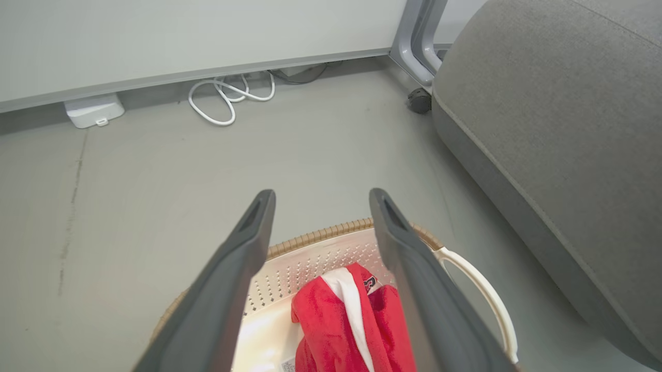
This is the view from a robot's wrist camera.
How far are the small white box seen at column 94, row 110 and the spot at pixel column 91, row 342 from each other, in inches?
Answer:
About 16.5 inches.
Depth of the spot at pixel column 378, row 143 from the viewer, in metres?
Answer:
Approximately 0.566 metres.
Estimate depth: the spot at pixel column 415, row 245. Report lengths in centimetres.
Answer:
6.8 centimetres.
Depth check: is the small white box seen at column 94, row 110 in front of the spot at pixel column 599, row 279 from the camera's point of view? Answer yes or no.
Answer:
no
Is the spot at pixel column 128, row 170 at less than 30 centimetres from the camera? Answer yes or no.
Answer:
no
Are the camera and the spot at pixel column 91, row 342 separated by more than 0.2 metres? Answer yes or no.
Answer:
yes
